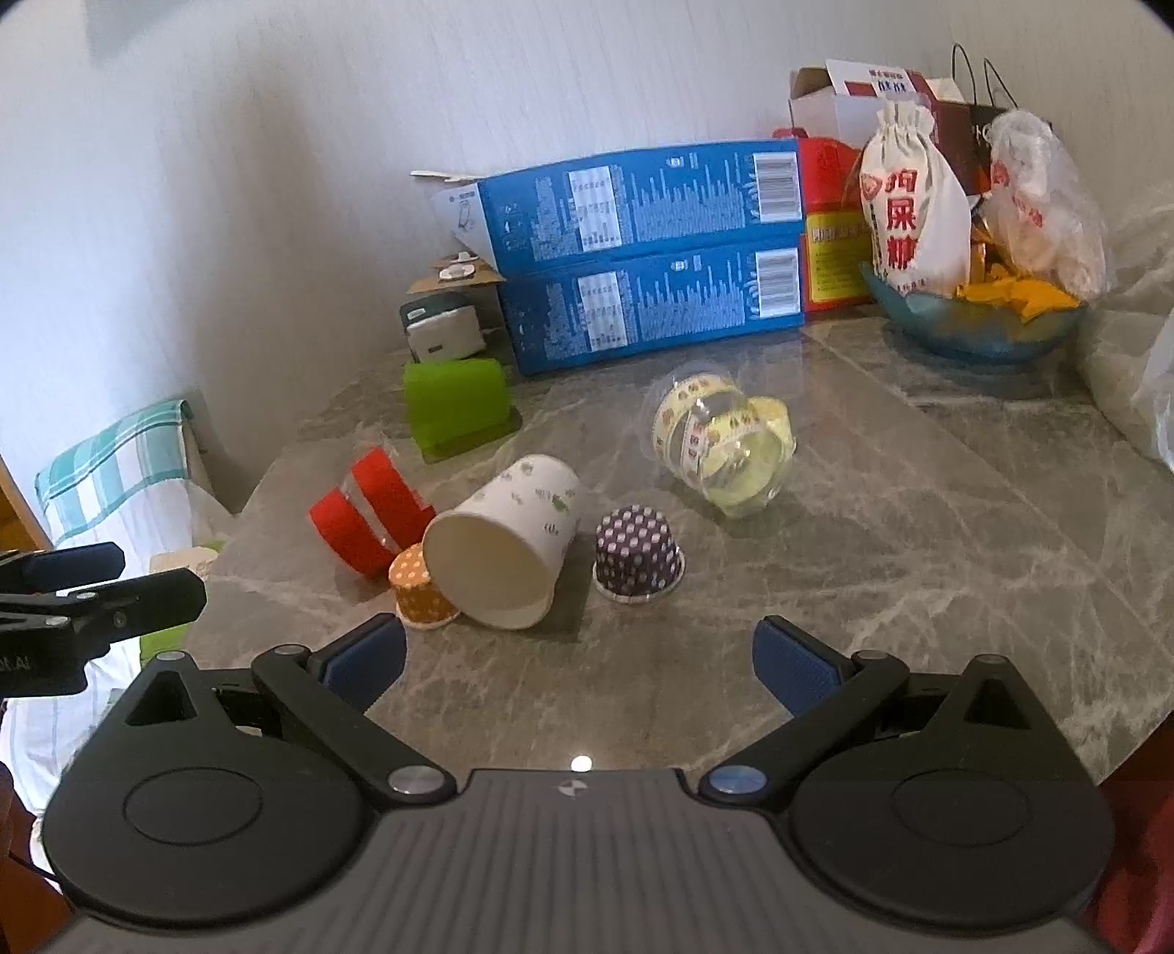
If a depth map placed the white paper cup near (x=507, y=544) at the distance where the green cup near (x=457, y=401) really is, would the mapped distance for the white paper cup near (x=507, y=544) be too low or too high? too high
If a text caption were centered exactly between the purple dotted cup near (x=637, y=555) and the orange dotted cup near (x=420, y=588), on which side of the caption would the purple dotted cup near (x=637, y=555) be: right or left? right
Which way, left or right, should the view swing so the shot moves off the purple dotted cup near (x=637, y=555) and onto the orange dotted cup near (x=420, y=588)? left
